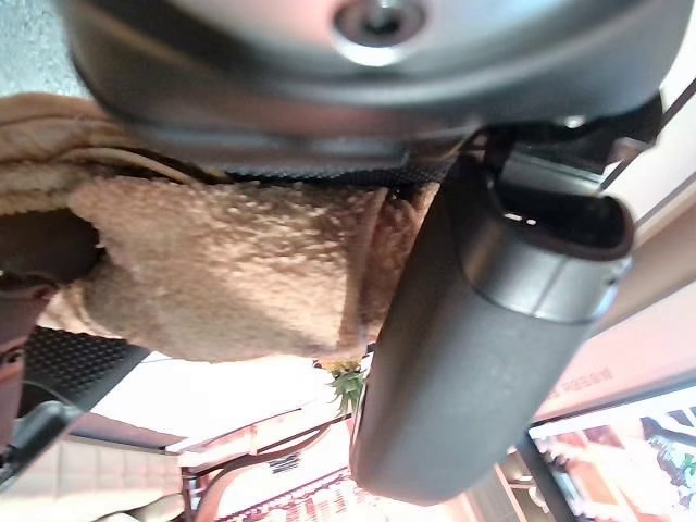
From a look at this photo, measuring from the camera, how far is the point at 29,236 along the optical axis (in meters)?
0.099

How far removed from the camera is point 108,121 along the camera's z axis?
3.49 inches

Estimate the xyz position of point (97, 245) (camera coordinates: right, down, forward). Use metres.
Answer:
(-0.091, -0.010, 0.109)

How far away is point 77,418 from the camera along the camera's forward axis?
15.4cm

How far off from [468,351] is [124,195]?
10.0cm

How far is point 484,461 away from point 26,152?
15.4cm

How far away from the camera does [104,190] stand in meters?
0.092

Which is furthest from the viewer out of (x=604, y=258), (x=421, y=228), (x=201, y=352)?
(x=201, y=352)

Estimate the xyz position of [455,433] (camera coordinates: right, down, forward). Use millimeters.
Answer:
(21, 37, 76)

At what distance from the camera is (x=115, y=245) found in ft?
0.320

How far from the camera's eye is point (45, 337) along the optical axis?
145mm

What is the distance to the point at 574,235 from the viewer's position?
59mm

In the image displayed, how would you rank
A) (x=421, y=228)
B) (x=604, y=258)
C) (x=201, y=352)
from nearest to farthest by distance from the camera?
(x=604, y=258), (x=421, y=228), (x=201, y=352)

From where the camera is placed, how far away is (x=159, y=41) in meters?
0.042

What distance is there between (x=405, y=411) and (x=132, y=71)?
0.081m

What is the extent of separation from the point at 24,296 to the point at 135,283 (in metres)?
0.036

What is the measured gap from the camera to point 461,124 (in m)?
0.054

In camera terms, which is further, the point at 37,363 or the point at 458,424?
the point at 37,363

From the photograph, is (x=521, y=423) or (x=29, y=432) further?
(x=29, y=432)

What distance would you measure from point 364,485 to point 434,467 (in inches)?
1.12

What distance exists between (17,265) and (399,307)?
0.384 feet

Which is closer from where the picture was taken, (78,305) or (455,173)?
(455,173)

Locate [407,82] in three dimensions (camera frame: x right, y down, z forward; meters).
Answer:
(0.006, -0.027, 0.047)
